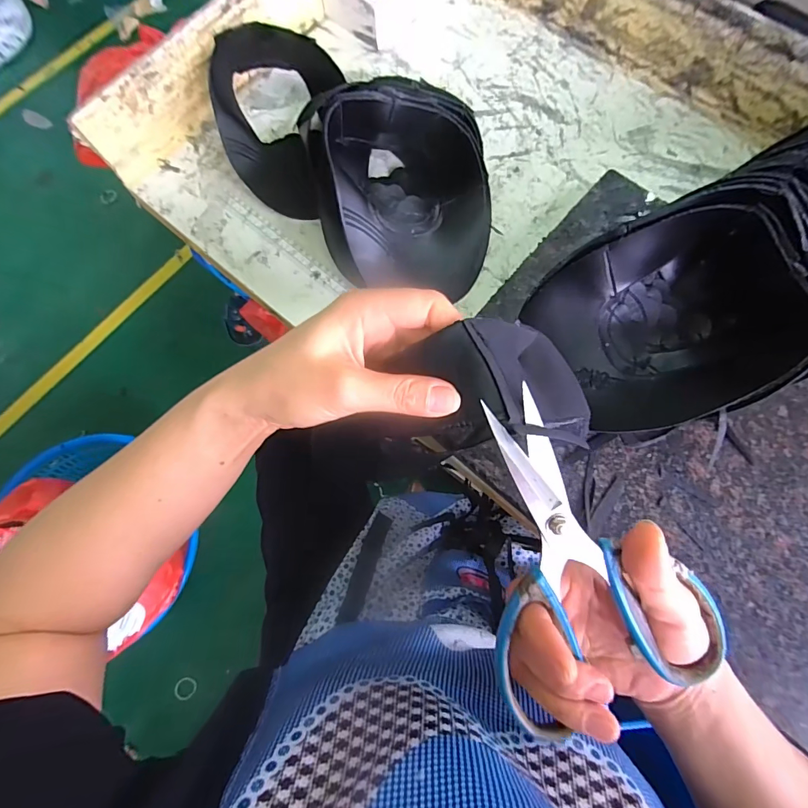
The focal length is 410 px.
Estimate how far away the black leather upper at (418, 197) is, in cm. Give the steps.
Endpoints: (394, 76), (394, 286)
Real size ~ 21.0 cm
Size in pixels = 286 - 76 = 210 px
Depth = focal length * real size / size in pixels = 410 * 21.0 / 210 = 41.0 cm
